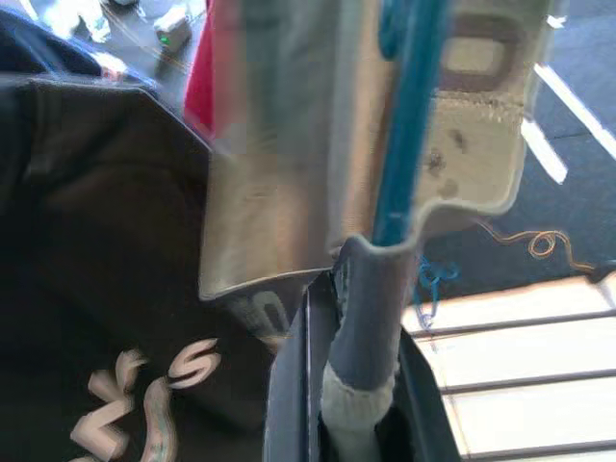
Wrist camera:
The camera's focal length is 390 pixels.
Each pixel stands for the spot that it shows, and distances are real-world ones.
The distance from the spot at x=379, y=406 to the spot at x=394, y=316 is 1.5 cm.
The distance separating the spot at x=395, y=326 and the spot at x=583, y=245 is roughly 102.6 cm.
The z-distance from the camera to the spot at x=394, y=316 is 6.1 cm.
